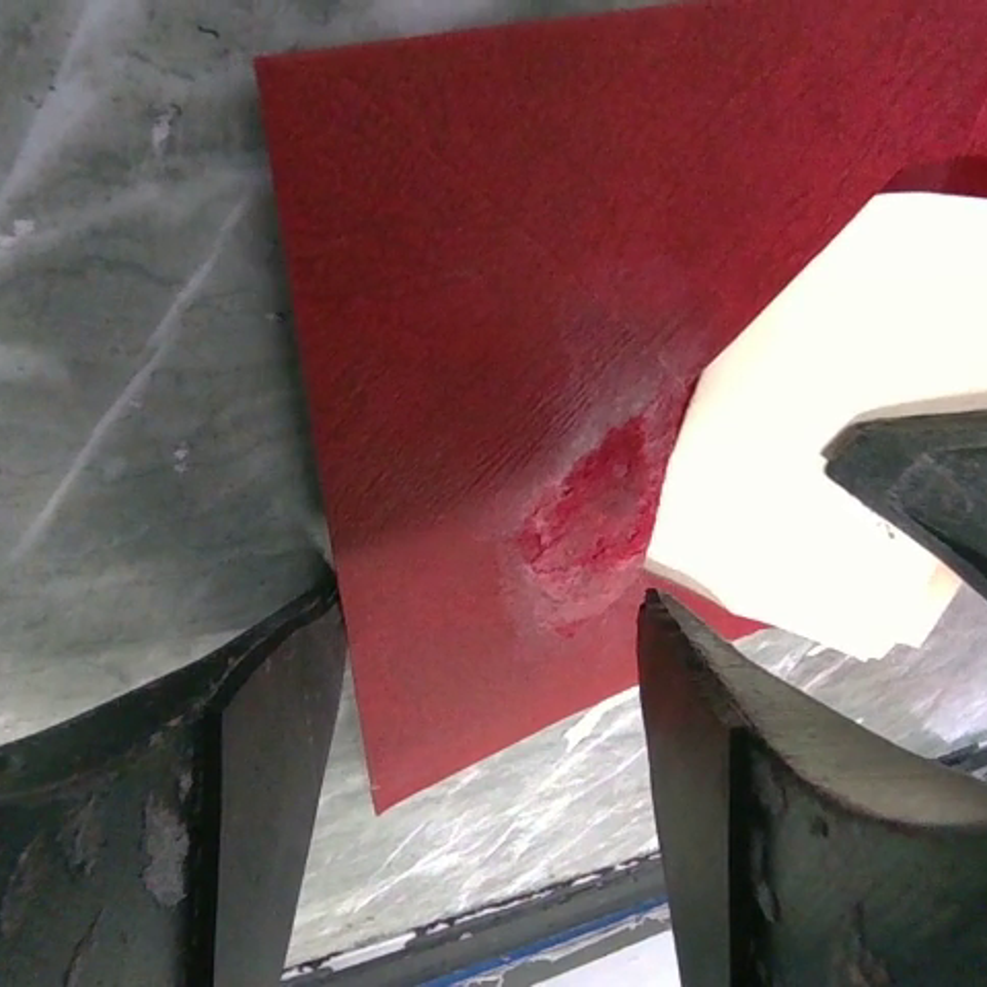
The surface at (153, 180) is 0 millimeters above the table.
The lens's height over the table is 90 millimeters.
